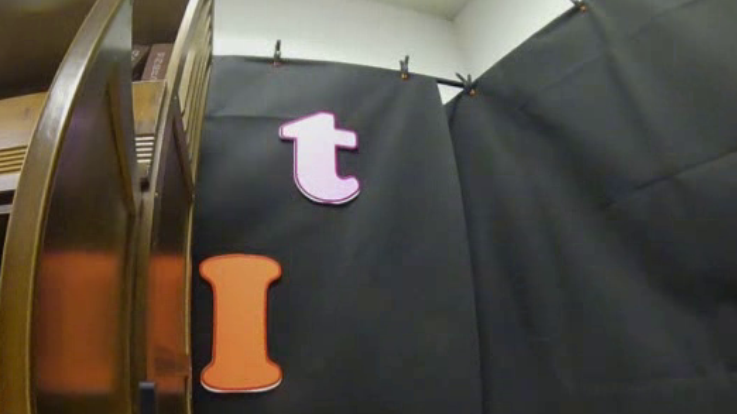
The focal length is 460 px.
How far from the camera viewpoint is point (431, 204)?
119.4 centimetres

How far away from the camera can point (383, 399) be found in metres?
0.922

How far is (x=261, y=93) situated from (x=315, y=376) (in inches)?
33.86

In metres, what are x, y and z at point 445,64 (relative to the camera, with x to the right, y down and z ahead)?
(0.429, -0.938, 2.442)

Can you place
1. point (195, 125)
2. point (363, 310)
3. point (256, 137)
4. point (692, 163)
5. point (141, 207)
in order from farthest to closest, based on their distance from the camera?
point (256, 137) → point (363, 310) → point (195, 125) → point (692, 163) → point (141, 207)

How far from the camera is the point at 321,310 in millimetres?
979

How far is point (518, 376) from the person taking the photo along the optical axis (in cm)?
92.1

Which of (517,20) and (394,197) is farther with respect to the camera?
(517,20)

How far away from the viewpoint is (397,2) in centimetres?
262.7

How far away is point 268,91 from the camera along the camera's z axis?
123.1cm

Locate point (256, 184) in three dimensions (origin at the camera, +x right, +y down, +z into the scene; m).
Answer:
(-0.265, -0.069, 1.073)

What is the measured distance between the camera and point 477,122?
1334 millimetres

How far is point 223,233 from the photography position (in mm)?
990

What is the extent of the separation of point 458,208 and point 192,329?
757 mm

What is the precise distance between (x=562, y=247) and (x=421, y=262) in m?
0.349

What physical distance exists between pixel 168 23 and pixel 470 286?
0.989 m

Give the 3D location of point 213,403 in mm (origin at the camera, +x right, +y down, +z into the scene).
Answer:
(-327, 451, 819)

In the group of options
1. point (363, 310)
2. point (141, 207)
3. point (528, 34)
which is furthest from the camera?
point (528, 34)

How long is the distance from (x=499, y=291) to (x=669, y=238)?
18.83 inches

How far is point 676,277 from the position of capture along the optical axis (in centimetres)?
65.2

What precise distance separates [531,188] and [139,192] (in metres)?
0.907

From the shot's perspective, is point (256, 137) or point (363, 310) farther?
point (256, 137)

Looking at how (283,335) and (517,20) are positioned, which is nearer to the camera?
(283,335)
